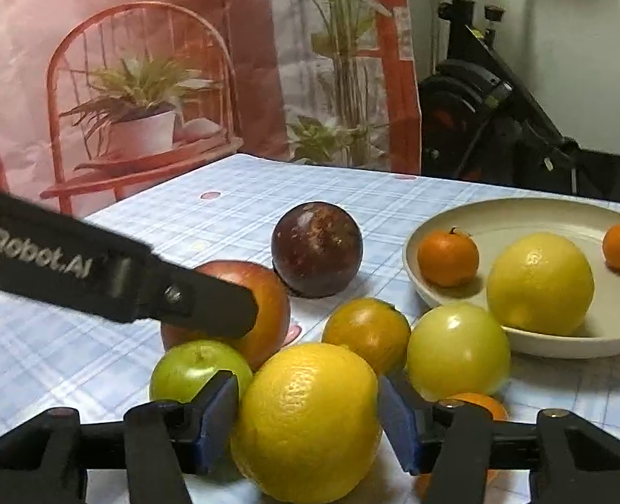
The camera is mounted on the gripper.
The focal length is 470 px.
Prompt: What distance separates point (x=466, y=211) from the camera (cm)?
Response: 35.8 cm.

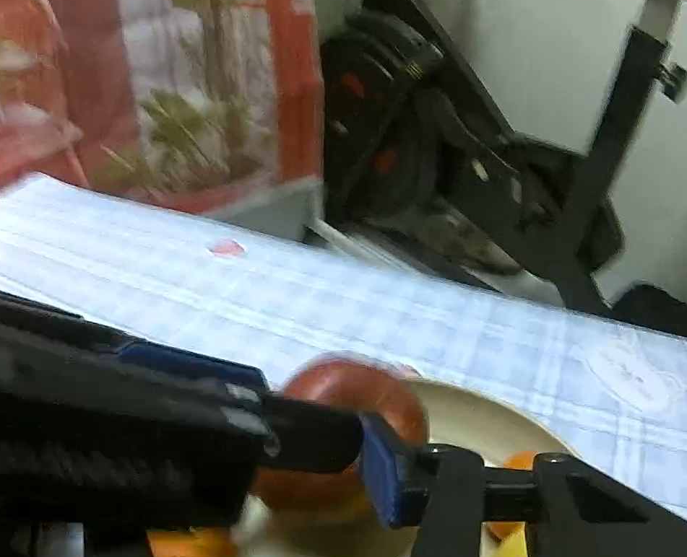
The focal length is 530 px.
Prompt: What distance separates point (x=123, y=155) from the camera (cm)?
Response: 90.9 cm.

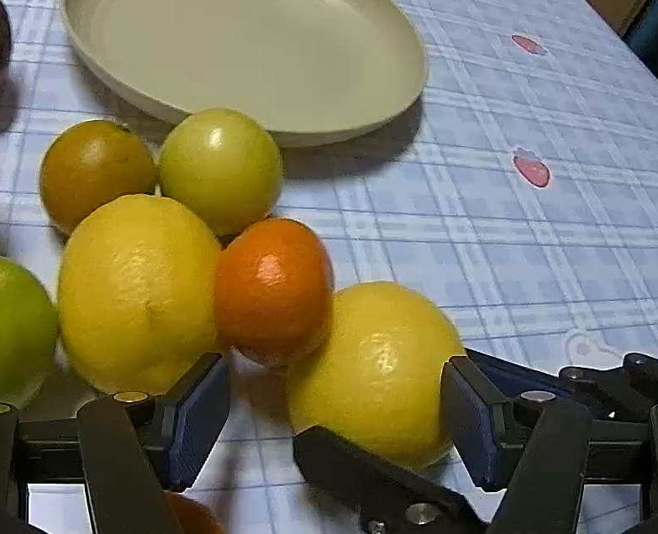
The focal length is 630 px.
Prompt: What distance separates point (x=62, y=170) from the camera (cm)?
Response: 20.5 cm.

